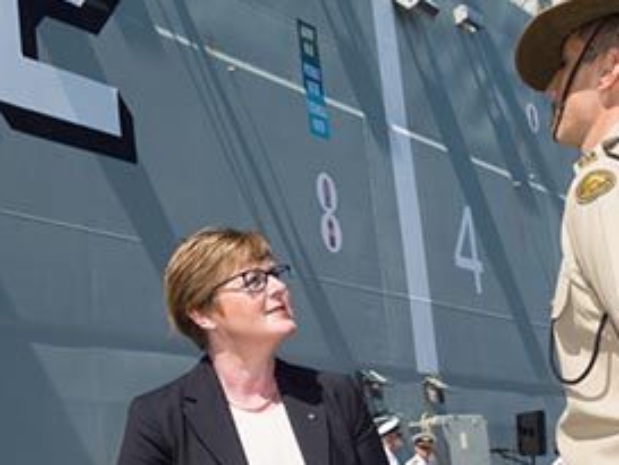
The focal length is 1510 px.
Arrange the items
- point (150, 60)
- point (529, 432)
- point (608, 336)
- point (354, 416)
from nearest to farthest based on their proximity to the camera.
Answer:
point (608, 336)
point (354, 416)
point (150, 60)
point (529, 432)

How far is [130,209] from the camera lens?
11443 millimetres

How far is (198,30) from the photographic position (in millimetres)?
12639

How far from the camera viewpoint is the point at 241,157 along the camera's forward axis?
12967 millimetres

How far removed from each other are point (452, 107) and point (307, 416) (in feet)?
48.5

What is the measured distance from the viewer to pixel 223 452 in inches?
111

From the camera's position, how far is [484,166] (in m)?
18.3

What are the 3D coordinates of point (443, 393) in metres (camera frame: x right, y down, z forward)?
(1.41, 1.70, 16.12)

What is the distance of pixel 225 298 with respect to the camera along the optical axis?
2923 millimetres

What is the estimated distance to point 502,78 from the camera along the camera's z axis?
62.1 feet

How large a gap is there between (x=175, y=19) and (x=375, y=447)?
379 inches

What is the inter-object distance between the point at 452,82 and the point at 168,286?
14821 mm

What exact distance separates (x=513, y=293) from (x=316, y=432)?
16.1 meters

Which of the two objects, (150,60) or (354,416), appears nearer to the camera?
(354,416)

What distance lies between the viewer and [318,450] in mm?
2889

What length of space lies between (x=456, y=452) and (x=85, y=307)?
5.78m

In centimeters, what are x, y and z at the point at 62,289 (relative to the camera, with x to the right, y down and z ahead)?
(-174, 40, 1058)

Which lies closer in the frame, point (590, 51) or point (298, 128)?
point (590, 51)

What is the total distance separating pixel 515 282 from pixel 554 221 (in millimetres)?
2070

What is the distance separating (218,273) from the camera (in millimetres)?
2924

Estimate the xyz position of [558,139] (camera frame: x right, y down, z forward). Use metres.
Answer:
(0.42, -0.16, 2.63)

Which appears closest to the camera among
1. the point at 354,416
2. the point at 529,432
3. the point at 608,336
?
the point at 608,336
